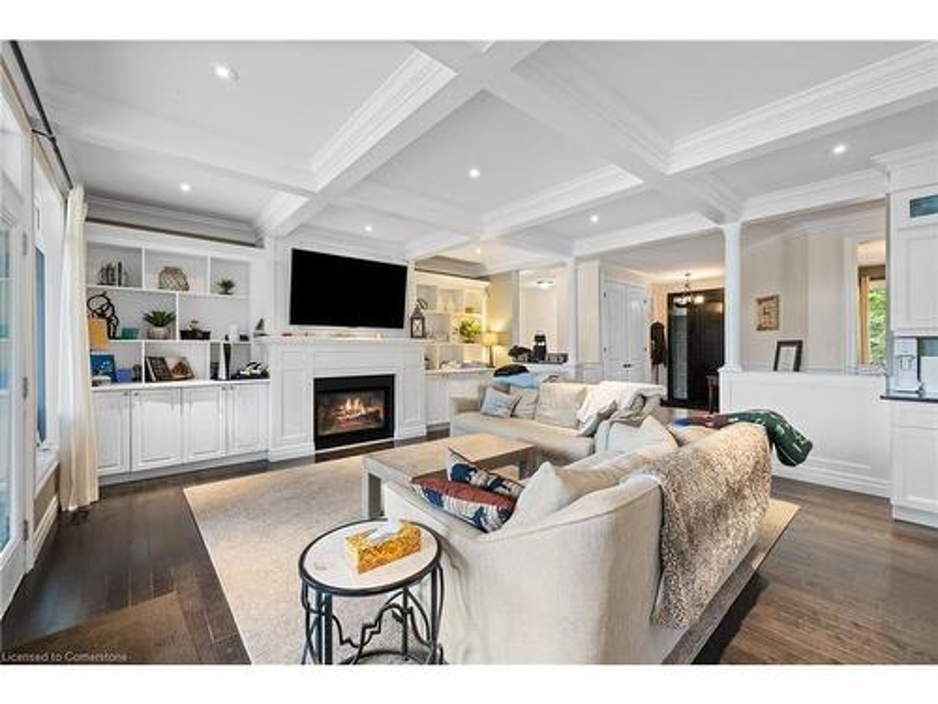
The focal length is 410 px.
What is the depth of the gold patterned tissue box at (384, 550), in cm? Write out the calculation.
Endpoints: (349, 557), (421, 529)
True size ≈ 25.4 cm
Apparent size = √((421 - 349)² + (557 - 529)²) = 77 px
Depth = focal length × true size / apparent size = 410 × 25.4 / 77 = 135.2 cm
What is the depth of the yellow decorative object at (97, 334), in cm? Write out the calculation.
Endpoints: (97, 317), (99, 350)
True size ≈ 29.3 cm
Apparent size = √((99 - 97)² + (350 - 317)²) = 33 px
Depth = focal length × true size / apparent size = 410 × 29.3 / 33 = 364.0 cm
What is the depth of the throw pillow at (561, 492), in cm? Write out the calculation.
Endpoints: (502, 528), (619, 471)
True size ≈ 42.0 cm
Apparent size = √((619 - 502)² + (528 - 471)²) = 130 px
Depth = focal length × true size / apparent size = 410 × 42.0 / 130 = 132.5 cm
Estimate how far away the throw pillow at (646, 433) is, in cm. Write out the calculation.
Endpoints: (607, 445), (678, 444)
True size ≈ 36.2 cm
Apparent size = √((678 - 607)² + (445 - 444)²) = 71 px
Depth = focal length × true size / apparent size = 410 × 36.2 / 71 = 209.0 cm
